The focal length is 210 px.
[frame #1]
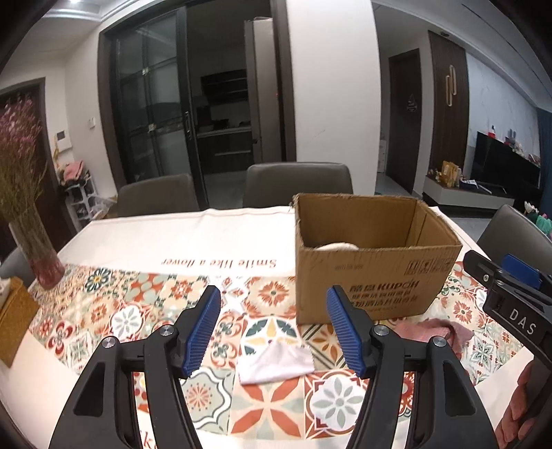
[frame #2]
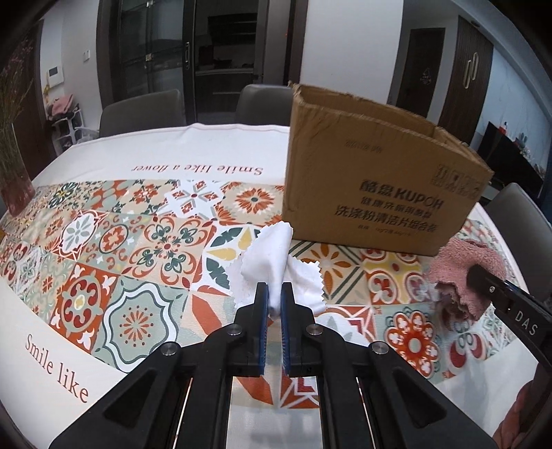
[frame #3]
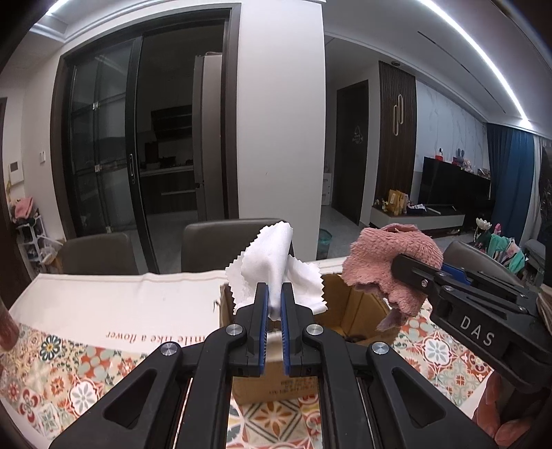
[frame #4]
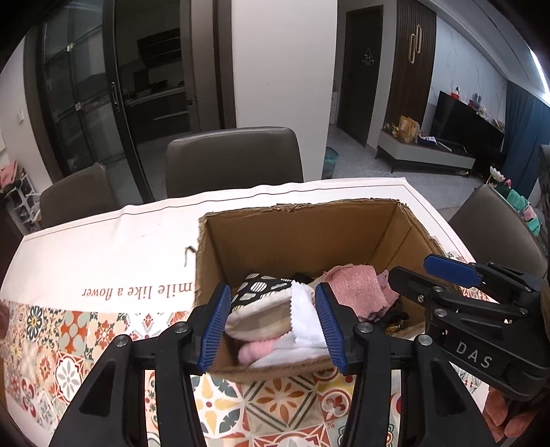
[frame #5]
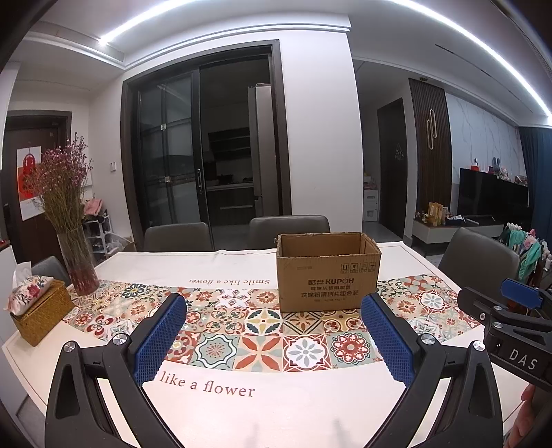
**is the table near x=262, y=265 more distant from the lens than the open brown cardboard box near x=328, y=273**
Yes

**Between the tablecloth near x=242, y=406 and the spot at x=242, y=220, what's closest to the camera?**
The tablecloth near x=242, y=406

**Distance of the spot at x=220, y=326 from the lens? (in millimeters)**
456 mm

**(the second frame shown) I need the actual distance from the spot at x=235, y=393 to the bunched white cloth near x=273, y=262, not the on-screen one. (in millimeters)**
111 mm

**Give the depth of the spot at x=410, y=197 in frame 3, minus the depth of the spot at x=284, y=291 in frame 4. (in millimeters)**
2368 mm

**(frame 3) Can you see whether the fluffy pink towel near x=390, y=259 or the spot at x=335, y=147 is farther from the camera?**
The spot at x=335, y=147

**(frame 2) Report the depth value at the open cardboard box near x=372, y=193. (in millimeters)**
183 mm

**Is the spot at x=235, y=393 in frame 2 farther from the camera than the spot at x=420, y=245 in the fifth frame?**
No

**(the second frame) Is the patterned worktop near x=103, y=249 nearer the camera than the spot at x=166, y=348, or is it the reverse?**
The spot at x=166, y=348

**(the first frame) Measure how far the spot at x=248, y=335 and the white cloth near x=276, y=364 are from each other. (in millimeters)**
69 mm

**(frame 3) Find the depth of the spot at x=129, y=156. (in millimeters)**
1176 mm

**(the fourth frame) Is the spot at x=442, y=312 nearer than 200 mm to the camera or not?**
Yes

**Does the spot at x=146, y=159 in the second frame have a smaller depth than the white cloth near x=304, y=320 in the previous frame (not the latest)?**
No

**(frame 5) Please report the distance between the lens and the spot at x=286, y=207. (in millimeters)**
1684 mm

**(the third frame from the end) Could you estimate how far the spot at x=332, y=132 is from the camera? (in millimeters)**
3329 mm

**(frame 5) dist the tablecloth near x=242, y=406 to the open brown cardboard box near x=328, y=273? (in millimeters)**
319 mm

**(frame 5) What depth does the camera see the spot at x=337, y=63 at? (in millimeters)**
1259 mm

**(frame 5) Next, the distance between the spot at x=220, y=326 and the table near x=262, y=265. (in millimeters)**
330 mm

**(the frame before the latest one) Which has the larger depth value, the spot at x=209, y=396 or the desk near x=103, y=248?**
The desk near x=103, y=248

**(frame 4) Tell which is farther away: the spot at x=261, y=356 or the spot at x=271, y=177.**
The spot at x=271, y=177

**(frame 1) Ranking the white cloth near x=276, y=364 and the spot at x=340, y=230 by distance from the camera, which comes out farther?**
The spot at x=340, y=230

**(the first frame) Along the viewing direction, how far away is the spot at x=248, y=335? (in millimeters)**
299 mm

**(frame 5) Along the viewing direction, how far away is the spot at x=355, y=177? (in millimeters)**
1572 mm

